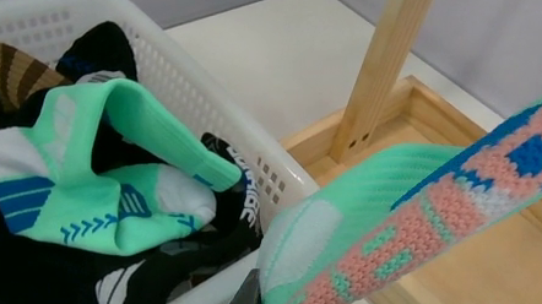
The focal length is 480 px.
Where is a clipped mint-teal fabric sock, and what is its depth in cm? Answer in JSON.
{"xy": [124, 211], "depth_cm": 34.9}
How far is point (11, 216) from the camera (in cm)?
34.1
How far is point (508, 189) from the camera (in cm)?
7.0
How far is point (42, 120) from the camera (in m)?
0.35
